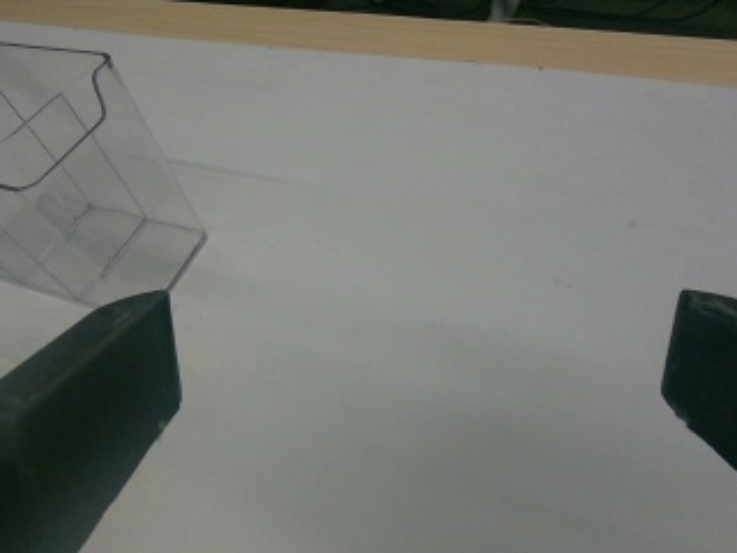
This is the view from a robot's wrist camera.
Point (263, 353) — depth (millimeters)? 219
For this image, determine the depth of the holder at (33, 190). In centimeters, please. 17.0
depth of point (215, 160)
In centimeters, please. 30.3
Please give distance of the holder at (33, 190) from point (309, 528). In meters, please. 0.150
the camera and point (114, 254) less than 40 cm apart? Yep.
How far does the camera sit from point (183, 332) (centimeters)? 23.1
